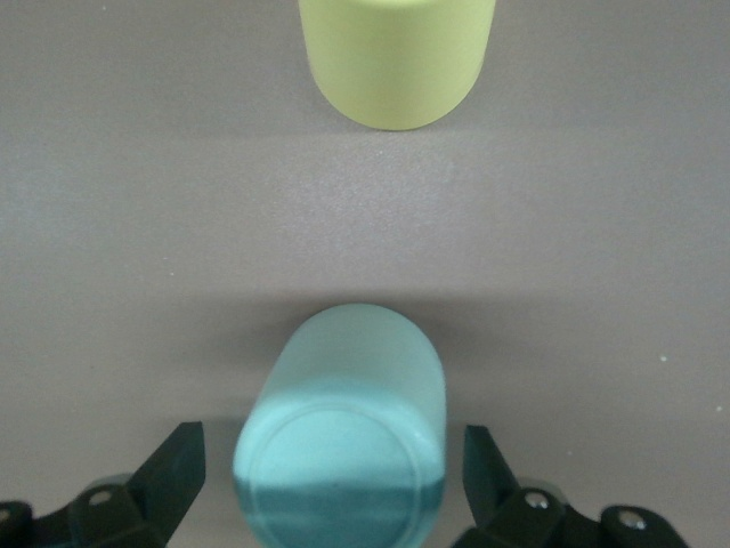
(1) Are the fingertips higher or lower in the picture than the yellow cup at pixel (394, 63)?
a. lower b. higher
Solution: a
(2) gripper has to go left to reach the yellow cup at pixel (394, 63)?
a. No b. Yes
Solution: a
